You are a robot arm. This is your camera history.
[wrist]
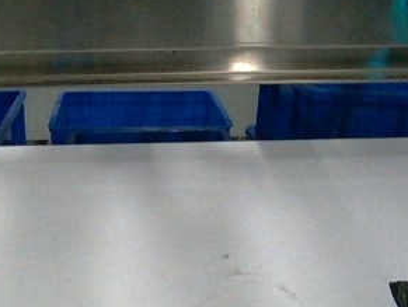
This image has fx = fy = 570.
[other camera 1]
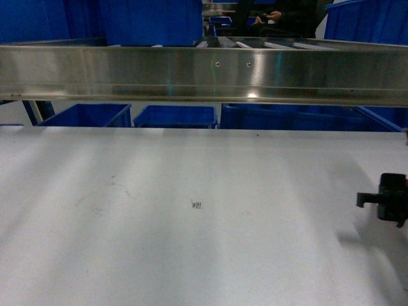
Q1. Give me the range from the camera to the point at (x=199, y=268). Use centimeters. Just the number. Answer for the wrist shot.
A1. 41.6

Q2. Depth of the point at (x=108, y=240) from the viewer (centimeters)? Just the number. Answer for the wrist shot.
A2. 43.7

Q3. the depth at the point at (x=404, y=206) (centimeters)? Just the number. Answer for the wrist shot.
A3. 50.4

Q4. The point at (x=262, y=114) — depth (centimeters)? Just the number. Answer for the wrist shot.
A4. 110.6

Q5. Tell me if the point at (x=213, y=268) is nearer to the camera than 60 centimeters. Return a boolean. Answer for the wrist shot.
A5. true

